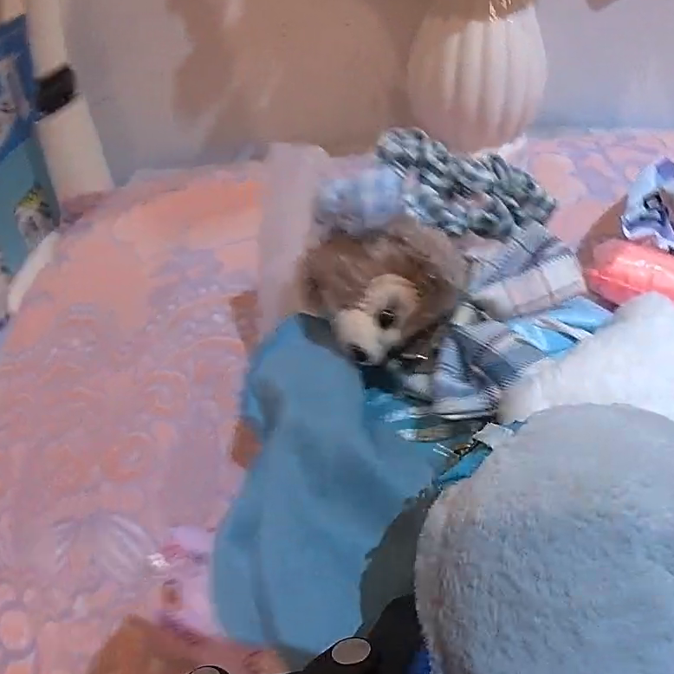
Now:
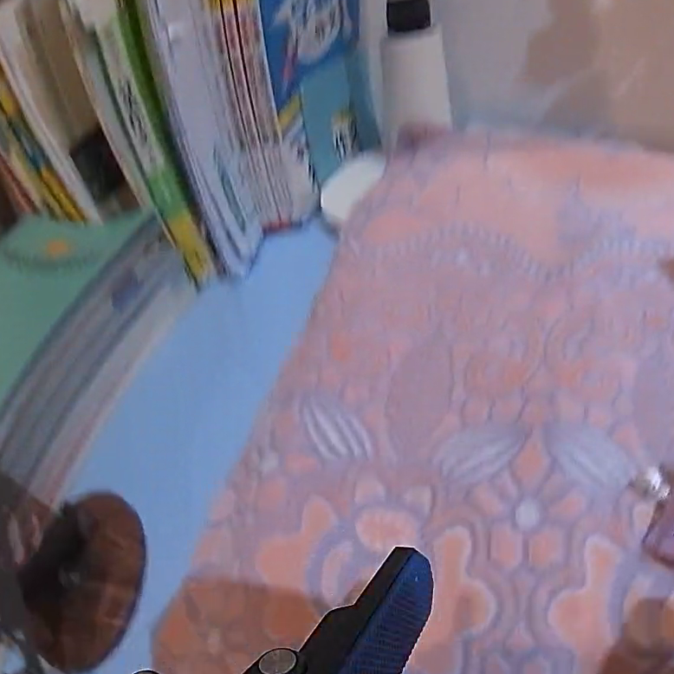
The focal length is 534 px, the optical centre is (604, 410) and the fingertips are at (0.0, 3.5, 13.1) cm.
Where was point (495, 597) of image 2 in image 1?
out of view
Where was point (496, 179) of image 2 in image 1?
[118, 243]
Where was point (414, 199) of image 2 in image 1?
[54, 285]
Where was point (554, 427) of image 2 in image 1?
[96, 519]
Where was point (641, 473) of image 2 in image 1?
[152, 557]
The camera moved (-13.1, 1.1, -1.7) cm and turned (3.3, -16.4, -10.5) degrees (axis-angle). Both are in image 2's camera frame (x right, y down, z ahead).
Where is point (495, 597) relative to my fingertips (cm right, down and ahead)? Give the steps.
Match in image 1: out of view, so can't triangulate
Depth by eye: about 15.1 cm
Right of the camera: about -3.2 cm
Down from the camera: about 5.6 cm
From the fingertips = (right, down, depth) - fingertips = (-3.2, 5.6, 15.1) - (0.0, 3.5, 13.1) = (-3.2, 2.1, 2.0) cm
If I closed now, would that point be between the fingertips? no
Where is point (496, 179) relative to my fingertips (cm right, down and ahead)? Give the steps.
Match in image 1: (118, 243)
Lens distortion: too large to triangulate
Depth by eye: about 30.1 cm
Right of the camera: about -6.6 cm
Down from the camera: about -14.1 cm
From the fingertips = (right, down, depth) - fingertips = (-6.6, -14.1, 30.1) - (0.0, 3.5, 13.1) = (-6.6, -17.6, 17.0) cm
If I closed now, would that point be between the fingertips? no
